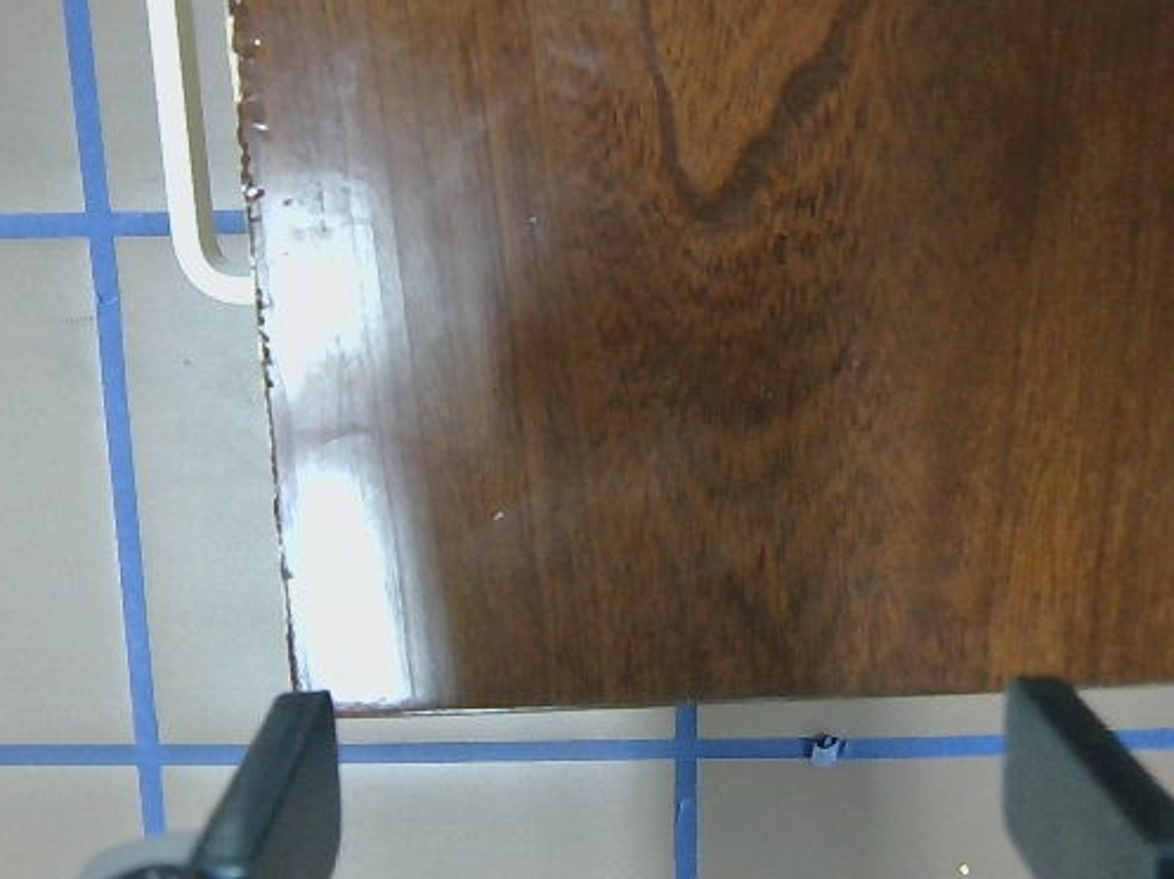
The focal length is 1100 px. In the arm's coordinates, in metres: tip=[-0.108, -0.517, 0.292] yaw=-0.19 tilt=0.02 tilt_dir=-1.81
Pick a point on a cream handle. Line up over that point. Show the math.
Cream handle: pixel (173, 27)
Going straight down, the gripper lands at: (636, 519)
Gap right in the image ≈ -0.114 m
Gap up in the image ≈ 0.116 m
Image right, in the arm's axes = (cos(yaw), sin(yaw)) = (cos(-0.19), sin(-0.19)) = (0.982, -0.189)
Image up, in the arm's axes = (-sin(yaw), cos(yaw)) = (0.189, 0.982)
Move = gap right × image right + gap up × image up = -0.114 × (0.982, -0.189) + 0.116 × (0.189, 0.982) = (-0.090, 0.135) m
New position = tip + move = (-0.108, -0.517) + (-0.090, 0.135) = (-0.198, -0.382) m
Length of the move = √((-0.090)² + 0.135²) = 0.162 m
Already lined up (within 0.02 m)? 0.162 ≥ 0.02, so no
